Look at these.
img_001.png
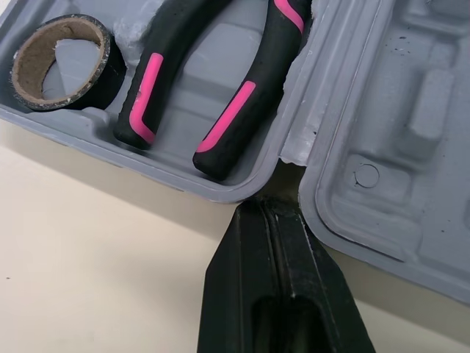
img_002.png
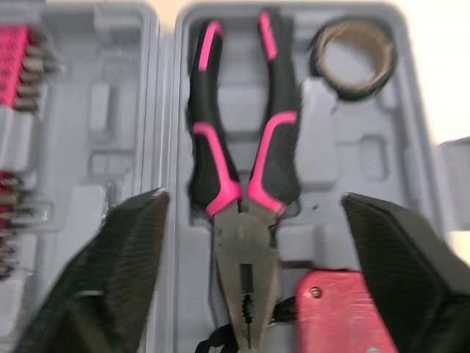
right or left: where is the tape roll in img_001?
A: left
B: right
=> A
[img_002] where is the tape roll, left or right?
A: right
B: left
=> A
